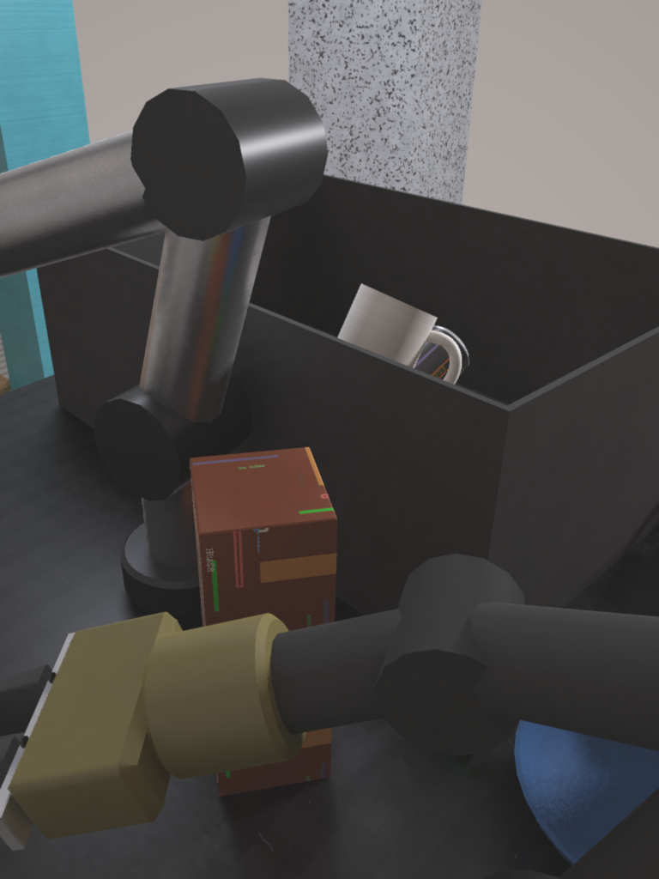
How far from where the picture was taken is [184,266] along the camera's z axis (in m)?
0.477

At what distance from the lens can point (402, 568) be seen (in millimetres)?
565

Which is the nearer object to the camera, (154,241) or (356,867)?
(356,867)

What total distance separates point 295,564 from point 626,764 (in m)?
0.267

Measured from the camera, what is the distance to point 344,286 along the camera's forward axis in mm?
1082

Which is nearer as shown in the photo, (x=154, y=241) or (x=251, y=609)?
(x=251, y=609)

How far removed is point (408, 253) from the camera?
981mm

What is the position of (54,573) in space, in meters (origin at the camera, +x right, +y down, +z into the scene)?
(-0.230, 0.112, 0.657)

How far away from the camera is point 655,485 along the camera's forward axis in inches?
26.90

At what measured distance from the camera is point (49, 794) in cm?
29.6

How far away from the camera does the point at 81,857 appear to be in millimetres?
441

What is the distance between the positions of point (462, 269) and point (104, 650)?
0.700m

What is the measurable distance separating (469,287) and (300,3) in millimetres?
2298

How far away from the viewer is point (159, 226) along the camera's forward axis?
0.473 meters

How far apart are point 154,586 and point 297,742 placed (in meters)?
0.306

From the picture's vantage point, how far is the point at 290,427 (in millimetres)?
607

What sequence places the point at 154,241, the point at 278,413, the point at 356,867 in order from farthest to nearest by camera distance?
the point at 154,241
the point at 278,413
the point at 356,867

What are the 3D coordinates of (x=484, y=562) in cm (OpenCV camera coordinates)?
(6.3, 5.0, 31.8)

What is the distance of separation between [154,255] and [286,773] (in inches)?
25.63

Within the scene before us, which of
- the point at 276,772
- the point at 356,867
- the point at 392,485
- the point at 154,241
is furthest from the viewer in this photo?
the point at 154,241

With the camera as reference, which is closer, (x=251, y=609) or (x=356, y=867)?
(x=251, y=609)

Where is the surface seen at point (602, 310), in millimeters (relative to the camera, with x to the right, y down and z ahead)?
(284, -134, 816)

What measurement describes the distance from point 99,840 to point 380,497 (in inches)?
10.80
